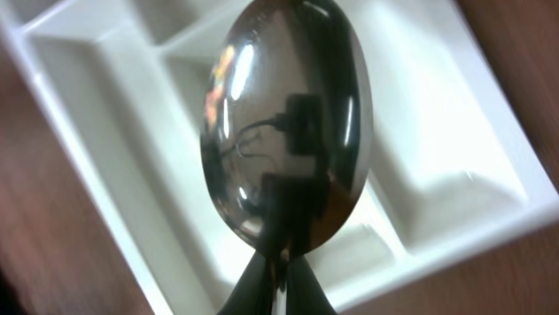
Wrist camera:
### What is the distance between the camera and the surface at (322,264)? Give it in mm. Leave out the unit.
256

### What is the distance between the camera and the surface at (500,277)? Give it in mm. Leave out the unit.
269

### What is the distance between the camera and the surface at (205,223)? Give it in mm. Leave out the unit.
296

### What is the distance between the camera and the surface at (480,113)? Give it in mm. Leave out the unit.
217

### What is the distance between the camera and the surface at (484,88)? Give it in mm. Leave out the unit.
215

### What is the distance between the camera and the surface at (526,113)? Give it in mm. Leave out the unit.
258

